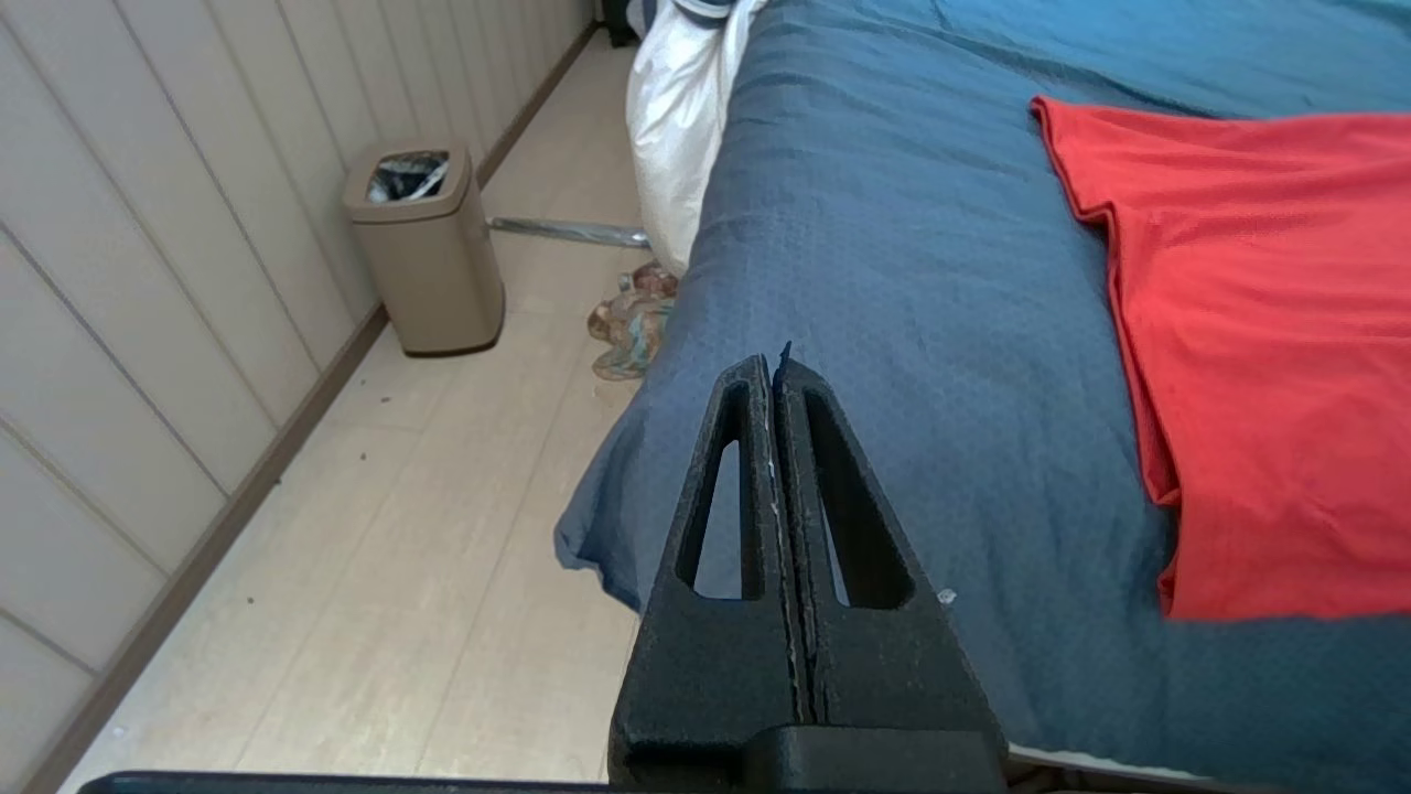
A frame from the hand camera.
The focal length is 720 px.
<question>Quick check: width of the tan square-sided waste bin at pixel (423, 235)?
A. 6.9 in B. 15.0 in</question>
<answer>A. 6.9 in</answer>
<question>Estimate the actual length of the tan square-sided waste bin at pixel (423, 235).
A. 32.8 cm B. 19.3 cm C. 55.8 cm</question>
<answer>A. 32.8 cm</answer>
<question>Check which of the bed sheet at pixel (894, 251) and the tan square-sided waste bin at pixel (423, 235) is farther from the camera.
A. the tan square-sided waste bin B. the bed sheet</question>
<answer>A. the tan square-sided waste bin</answer>
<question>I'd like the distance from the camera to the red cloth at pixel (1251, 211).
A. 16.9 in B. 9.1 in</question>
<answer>A. 16.9 in</answer>
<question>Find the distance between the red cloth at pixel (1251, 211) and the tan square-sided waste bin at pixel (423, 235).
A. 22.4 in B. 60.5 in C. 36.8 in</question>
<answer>C. 36.8 in</answer>
